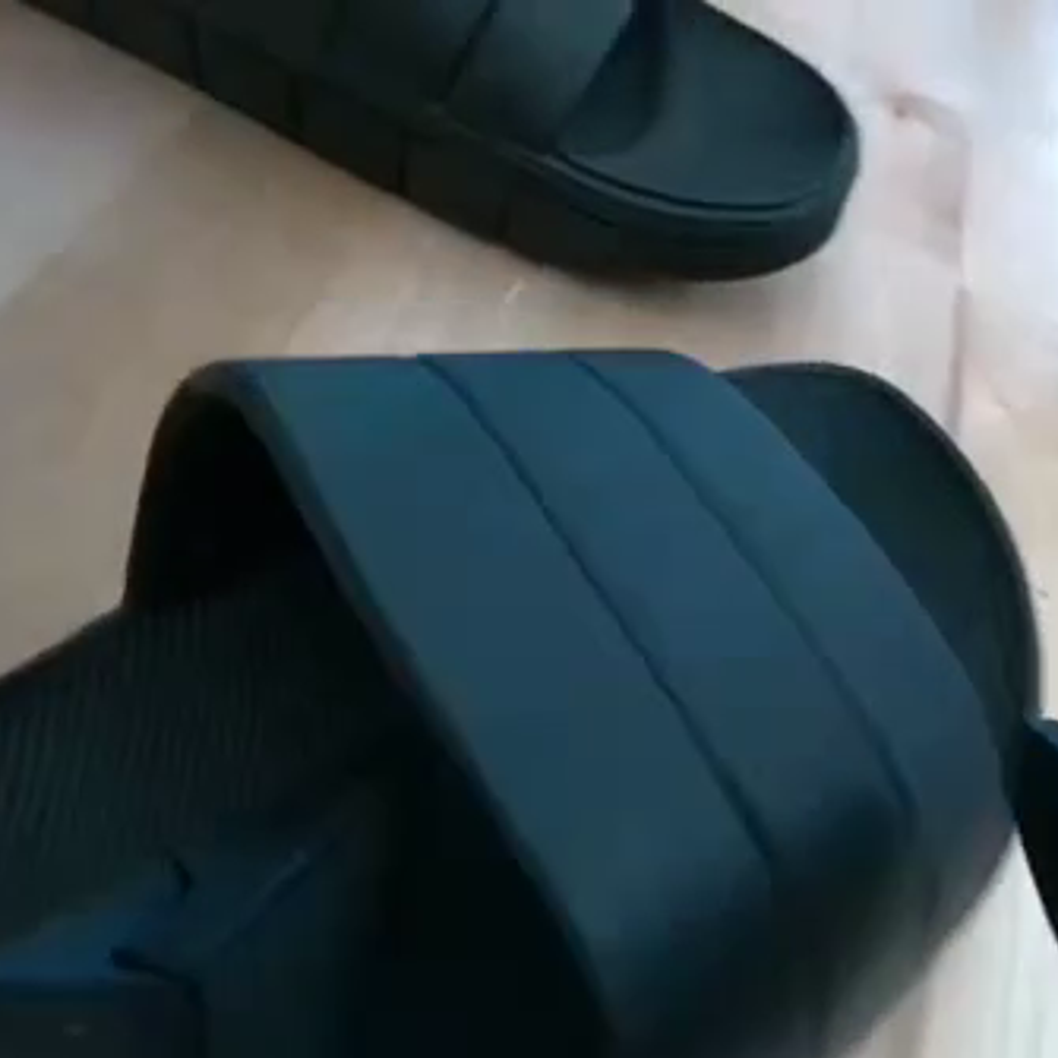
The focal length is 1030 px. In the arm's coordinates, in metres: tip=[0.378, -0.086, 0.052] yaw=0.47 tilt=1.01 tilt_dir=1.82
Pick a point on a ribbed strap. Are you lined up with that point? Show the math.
Ribbed strap: pixel (620, 667)
Going straight down, the gripper lands at: (722, 758)
Offset right in the image ≈ -0.013 m
Offset up in the image ≈ 0.008 m
Image right, in the arm's axes = (cos(yaw), sin(yaw)) = (cos(0.47), sin(0.47)) = (0.892, 0.453)
Image up, in the arm's axes = (-sin(yaw), cos(yaw)) = (-0.453, 0.892)
Move = offset right × image right + offset up × image up = -0.013 × (0.892, 0.453) + 0.008 × (-0.453, 0.892) = (-0.015, 0.001) m
New position = tip + move = (0.378, -0.086) + (-0.015, 0.001) = (0.363, -0.085) m
Length of the move = √((-0.015)² + 0.001²) = 0.015 m
Lined up (within 0.02 m)? 0.015 < 0.02, so yes
